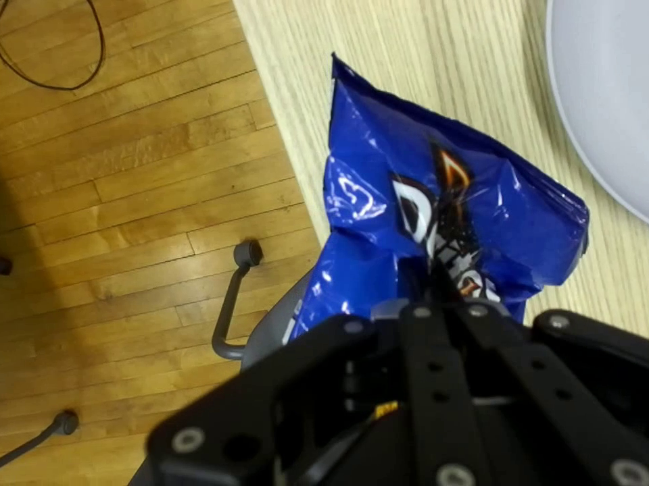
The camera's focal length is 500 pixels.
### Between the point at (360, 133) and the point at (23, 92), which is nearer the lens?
point at (360, 133)

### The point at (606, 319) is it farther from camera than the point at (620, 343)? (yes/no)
Yes

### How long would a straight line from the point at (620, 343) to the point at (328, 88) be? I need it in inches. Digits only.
8.9

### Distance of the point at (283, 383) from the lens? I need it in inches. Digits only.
3.9

